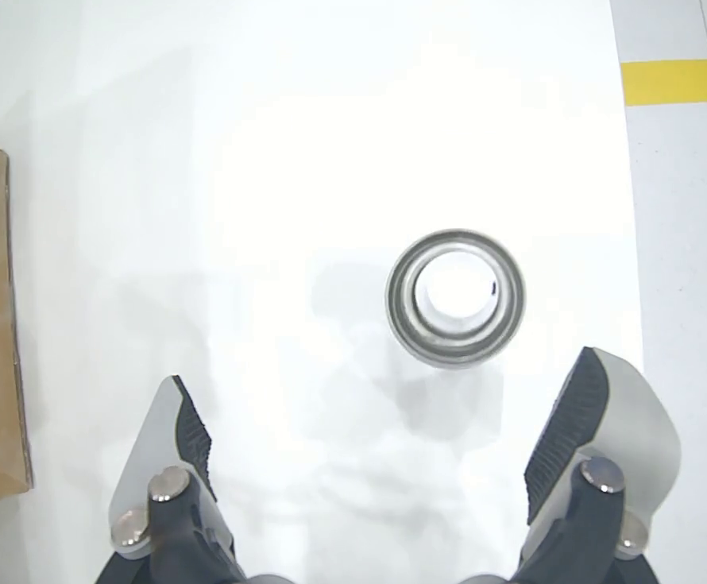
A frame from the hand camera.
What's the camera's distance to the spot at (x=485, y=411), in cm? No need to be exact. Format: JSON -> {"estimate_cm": 20}
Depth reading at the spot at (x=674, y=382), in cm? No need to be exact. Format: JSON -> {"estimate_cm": 66}
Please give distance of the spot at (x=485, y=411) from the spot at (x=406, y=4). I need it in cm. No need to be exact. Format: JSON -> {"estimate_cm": 24}
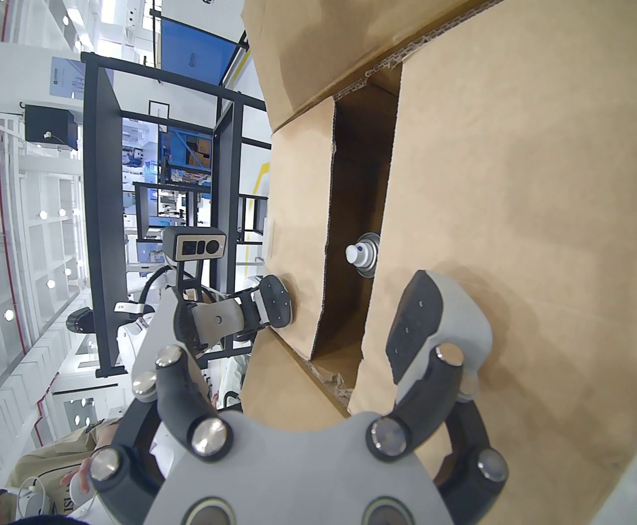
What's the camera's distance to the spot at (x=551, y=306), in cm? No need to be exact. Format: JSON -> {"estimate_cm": 8}
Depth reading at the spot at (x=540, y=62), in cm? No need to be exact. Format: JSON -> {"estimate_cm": 7}
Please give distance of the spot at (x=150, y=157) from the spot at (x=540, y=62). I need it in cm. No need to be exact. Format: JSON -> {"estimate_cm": 321}
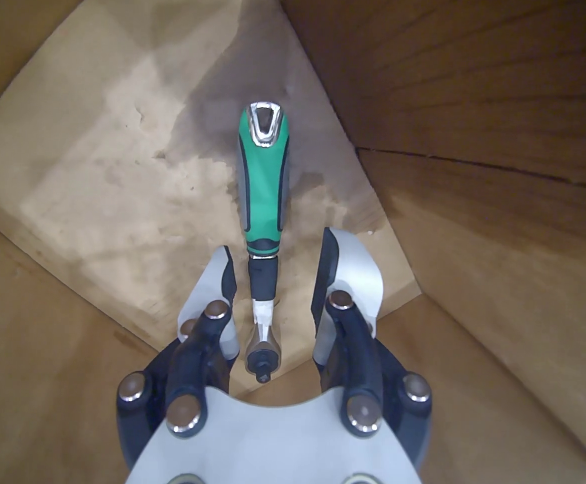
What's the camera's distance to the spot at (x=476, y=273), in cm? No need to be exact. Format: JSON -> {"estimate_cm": 12}
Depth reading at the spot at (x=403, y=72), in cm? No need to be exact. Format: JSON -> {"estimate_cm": 8}
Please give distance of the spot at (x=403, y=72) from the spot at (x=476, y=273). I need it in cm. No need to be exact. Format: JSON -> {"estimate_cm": 10}
